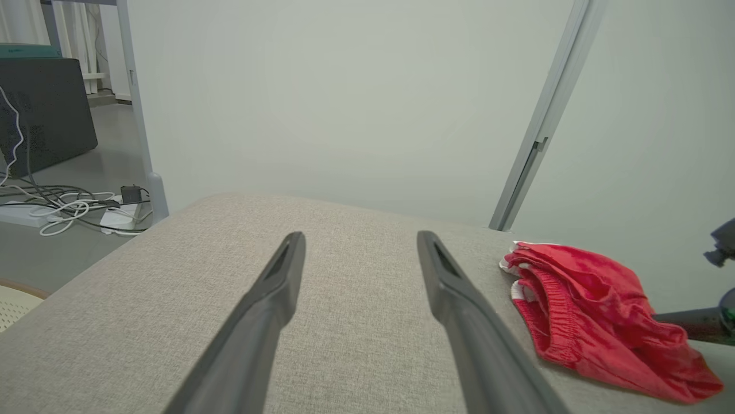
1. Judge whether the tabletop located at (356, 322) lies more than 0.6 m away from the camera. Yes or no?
no
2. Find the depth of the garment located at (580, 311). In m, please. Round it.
0.23 m
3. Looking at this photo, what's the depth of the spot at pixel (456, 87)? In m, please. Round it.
0.64 m
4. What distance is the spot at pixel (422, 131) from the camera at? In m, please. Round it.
0.69 m
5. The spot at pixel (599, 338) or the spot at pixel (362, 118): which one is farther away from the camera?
the spot at pixel (362, 118)
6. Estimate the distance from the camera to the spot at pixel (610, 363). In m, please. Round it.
0.21 m
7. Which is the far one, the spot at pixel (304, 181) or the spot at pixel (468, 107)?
the spot at pixel (304, 181)
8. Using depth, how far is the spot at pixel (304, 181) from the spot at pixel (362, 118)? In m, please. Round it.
0.23 m
